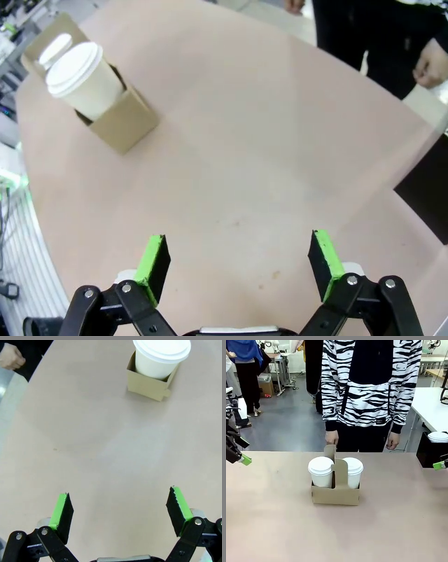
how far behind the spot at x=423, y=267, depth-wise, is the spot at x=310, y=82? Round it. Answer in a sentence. Depth difference is 14 cm.
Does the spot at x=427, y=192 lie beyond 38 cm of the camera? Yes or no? No.
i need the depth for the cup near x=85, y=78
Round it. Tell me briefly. 27 cm, roughly.
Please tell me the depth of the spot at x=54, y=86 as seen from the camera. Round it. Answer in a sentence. It's roughly 26 cm from the lens.
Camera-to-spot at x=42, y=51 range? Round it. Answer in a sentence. The camera is 31 cm from the spot at x=42, y=51.
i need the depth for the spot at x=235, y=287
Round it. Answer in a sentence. That's 29 cm.
